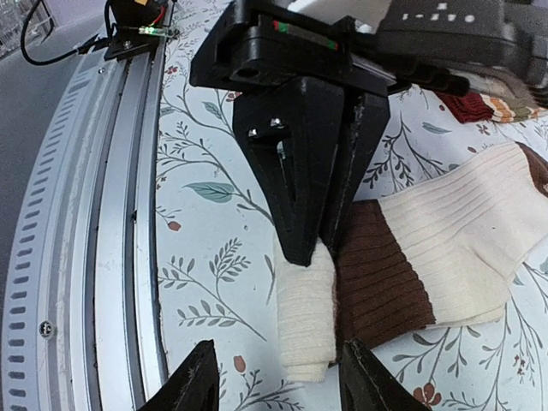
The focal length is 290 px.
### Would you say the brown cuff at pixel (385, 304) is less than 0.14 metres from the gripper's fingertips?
yes

